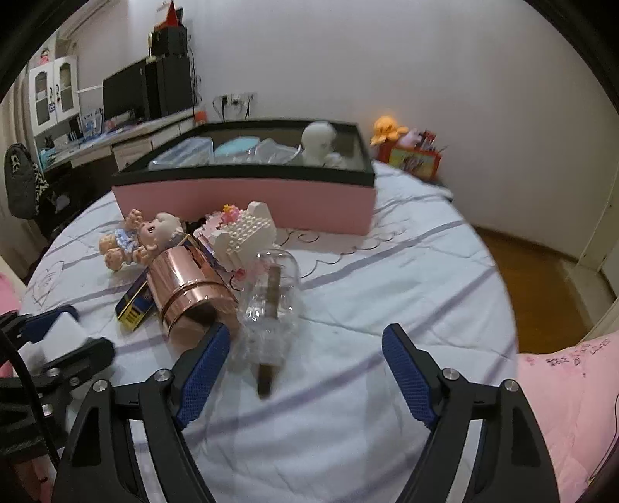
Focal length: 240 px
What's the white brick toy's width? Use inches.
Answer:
It's about 0.9 in across.
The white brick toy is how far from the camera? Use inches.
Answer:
I'd estimate 5.0 in.
